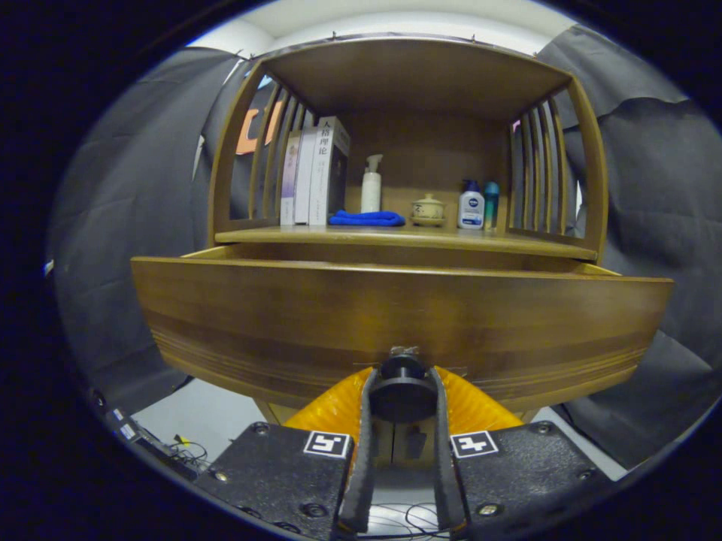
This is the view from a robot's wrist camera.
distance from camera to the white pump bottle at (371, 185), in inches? roughly 21.0 inches
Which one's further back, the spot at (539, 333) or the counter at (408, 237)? the counter at (408, 237)
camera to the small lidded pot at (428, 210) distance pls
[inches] roughly 19.4 inches
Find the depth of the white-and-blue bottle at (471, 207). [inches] roughly 19.9 inches
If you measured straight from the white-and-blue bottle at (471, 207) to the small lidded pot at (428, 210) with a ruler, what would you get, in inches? roughly 4.5 inches
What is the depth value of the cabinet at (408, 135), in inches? roughly 20.6 inches
